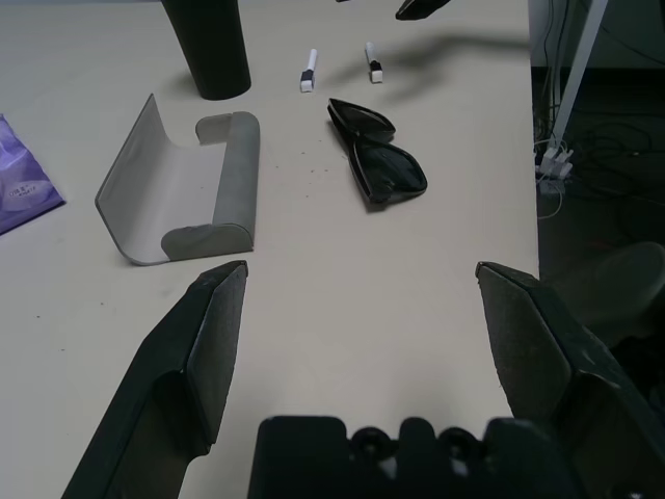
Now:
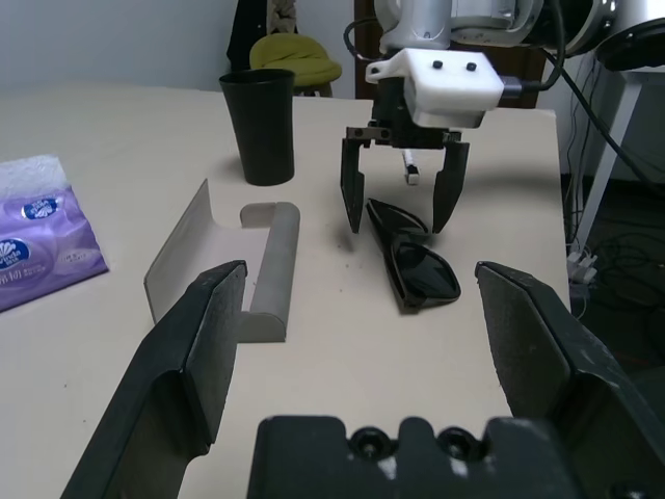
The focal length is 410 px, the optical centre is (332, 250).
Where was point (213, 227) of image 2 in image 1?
[169, 147]
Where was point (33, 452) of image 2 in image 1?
[16, 379]
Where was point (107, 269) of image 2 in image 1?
[63, 201]
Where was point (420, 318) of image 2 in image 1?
[387, 214]
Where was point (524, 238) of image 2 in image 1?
[491, 125]
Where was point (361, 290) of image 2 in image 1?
[326, 193]
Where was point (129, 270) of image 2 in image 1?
[86, 200]
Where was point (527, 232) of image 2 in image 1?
[494, 119]
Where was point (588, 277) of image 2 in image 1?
[564, 172]
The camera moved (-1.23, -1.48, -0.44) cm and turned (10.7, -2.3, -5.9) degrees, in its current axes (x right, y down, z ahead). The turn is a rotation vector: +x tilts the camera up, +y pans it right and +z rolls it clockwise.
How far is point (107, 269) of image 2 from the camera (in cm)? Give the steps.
Same point in image 1: (63, 201)
Lens distortion: small
With the camera's turn undone = (63, 201) rotated by (-10.7, 2.3, 5.9) degrees = (91, 252)
Shift in y = 252 - 269 = -17 px
Pixels from centre = 252 - 250 = 2 px
Depth = (focal length × move down - pixels from centre × move ahead) / shift = (410 × (-1.48) - 2 × (-0.44)) / (-17) = (-606.8 - (-0.88)) / (-17) = -605.92 / (-17) = 35.6 cm
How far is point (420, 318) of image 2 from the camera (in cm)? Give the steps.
Same point in image 1: (387, 214)
Lens distortion: small
With the camera's turn undone = (387, 214) rotated by (-10.7, 2.3, 5.9) degrees = (404, 297)
Shift in y = 297 - 318 = -21 px
Pixels from centre = 297 - 250 = 47 px
Depth = (focal length × move down - pixels from centre × move ahead) / shift = (410 × (-1.48) - 47 × (-0.44)) / (-21) = (-606.8 - (-20.68)) / (-21) = -586.12 / (-21) = 27.9 cm
